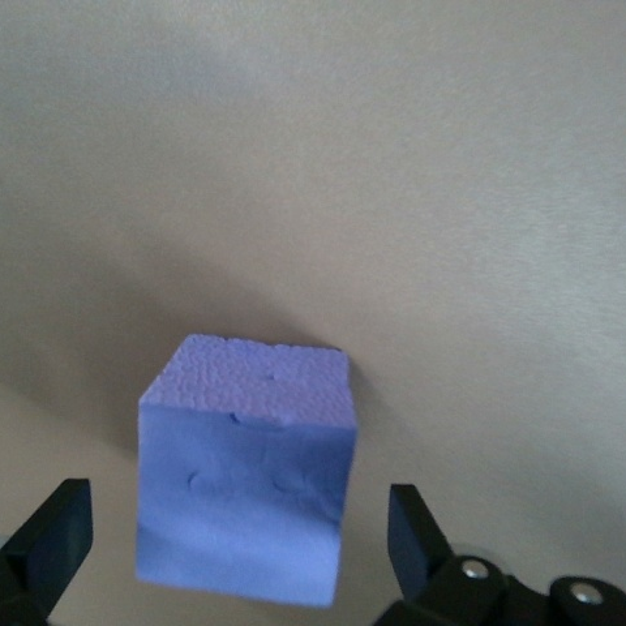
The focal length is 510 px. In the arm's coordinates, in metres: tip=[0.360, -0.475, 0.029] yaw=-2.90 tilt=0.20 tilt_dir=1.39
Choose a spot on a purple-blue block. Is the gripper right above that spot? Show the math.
Purple-blue block: pixel (247, 423)
Going straight down, the gripper lands at: (240, 509)
Error right in the image ≈ 0.007 m
Error up in the image ≈ 0.046 m
Image right, in the arm's axes = (cos(yaw), sin(yaw)) = (cos(-2.90), sin(-2.90)) = (-0.971, -0.239)
Image up, in the arm's axes = (-sin(yaw), cos(yaw)) = (0.239, -0.971)
Move = error right × image right + error up × image up = 0.007 × (-0.971, -0.239) + 0.046 × (0.239, -0.971) = (0.004, -0.046) m
Target = tip + move = (0.360, -0.475) + (0.004, -0.046) = (0.364, -0.521) m
Length of the move = √(0.004² + (-0.046)²) = 0.046 m
Lined up (within 0.02 m)? 0.046 ≥ 0.02, so no
